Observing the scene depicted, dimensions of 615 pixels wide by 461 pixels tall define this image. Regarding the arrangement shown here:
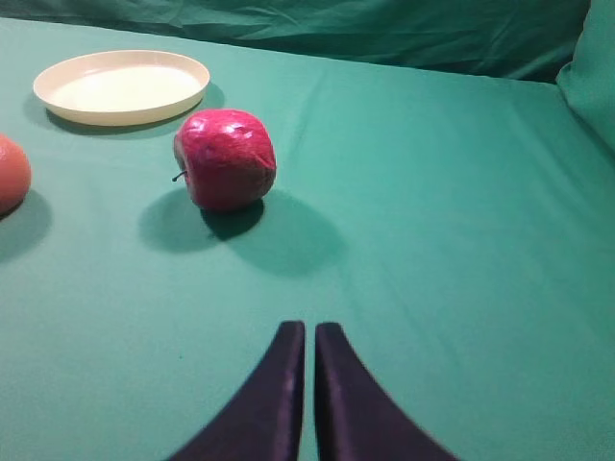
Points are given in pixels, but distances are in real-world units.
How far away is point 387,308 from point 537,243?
0.145 m

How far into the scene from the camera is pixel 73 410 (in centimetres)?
24.9

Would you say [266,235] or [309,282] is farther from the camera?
[266,235]

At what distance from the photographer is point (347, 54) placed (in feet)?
2.293

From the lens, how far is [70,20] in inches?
29.98

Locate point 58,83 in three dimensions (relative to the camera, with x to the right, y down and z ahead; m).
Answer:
(-0.280, -0.158, 0.539)

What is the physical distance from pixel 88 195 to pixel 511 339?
0.336 meters

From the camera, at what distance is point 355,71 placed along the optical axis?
0.639 m

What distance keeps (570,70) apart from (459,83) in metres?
0.140

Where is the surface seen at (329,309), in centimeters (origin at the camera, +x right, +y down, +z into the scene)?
(1.5, 5.7, 30.9)

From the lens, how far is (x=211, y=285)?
0.322m

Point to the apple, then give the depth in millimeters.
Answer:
(224, 158), 337 millimeters

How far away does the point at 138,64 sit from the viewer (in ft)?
1.978

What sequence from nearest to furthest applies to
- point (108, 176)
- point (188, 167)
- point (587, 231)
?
point (188, 167) < point (587, 231) < point (108, 176)

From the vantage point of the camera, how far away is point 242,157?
34.2cm

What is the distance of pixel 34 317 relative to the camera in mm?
295

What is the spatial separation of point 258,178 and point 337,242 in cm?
7.7

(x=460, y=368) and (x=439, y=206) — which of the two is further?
(x=439, y=206)
